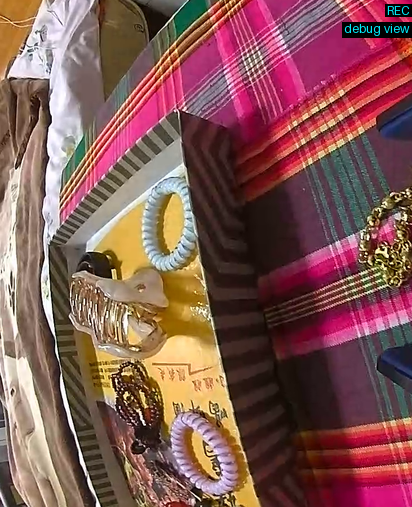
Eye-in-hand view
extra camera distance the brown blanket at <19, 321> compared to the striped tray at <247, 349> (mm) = 704
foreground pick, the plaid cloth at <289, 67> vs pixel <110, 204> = plaid cloth at <289, 67>
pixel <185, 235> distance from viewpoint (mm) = 187
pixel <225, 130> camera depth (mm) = 178
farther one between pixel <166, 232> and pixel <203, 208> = pixel <166, 232>
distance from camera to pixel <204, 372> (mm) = 184
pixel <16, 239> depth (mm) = 916
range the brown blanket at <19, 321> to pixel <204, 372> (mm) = 848
